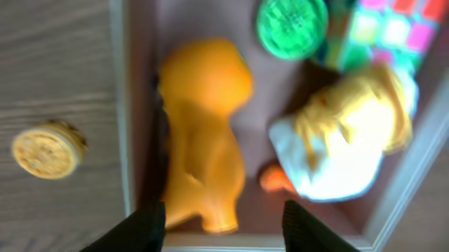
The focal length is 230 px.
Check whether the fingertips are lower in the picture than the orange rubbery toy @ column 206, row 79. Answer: yes
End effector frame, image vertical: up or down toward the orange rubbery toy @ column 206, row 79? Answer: up
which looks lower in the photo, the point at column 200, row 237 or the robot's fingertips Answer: the point at column 200, row 237
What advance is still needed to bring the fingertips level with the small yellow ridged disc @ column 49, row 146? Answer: 9.9 centimeters
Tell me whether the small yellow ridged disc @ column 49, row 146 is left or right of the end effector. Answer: left
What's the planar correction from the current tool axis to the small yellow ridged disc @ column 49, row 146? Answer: left 15.3 centimeters / down 3.0 centimeters
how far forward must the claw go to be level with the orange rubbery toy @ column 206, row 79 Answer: 7.3 centimeters
